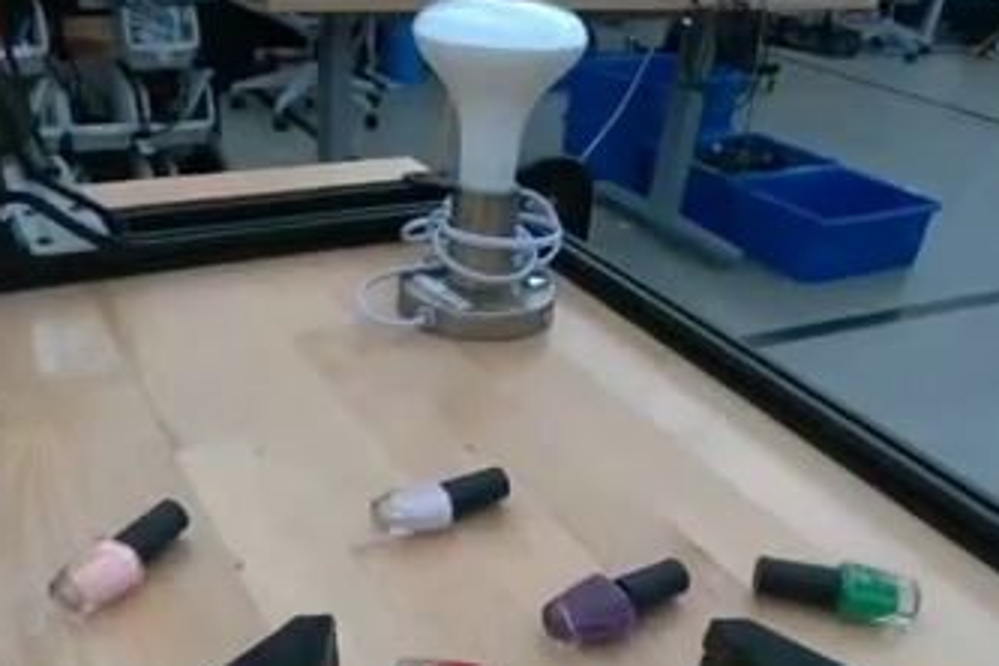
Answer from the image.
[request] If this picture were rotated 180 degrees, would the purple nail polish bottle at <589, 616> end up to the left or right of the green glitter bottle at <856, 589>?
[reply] Right
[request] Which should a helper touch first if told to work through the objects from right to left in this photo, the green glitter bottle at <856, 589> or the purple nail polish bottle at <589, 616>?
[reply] The green glitter bottle
